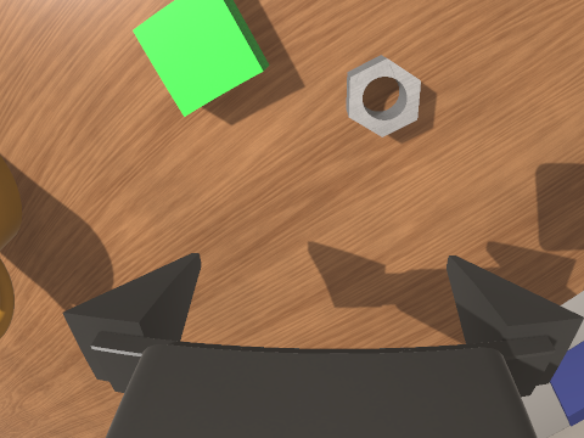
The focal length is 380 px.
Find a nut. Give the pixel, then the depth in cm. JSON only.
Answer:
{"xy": [396, 112], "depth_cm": 13.5}

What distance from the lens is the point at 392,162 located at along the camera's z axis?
0.154 metres

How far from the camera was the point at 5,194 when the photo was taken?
6.31 inches

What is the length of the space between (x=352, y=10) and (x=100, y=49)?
104 millimetres

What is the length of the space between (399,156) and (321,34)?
2.34 inches

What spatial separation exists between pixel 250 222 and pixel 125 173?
0.063 m

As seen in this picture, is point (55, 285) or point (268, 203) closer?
point (268, 203)

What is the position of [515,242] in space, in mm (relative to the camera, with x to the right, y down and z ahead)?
(114, 12, 171)

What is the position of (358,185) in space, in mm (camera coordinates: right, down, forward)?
(28, -14, 161)

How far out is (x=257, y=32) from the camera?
131 millimetres

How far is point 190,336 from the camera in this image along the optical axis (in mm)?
215

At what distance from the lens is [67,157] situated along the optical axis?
0.160 meters

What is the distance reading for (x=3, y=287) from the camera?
0.175 m

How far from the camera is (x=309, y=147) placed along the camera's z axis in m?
0.153

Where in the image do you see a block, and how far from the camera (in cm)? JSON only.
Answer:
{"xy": [200, 50], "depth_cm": 11.9}

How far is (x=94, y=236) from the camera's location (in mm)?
182

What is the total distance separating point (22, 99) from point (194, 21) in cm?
10.3
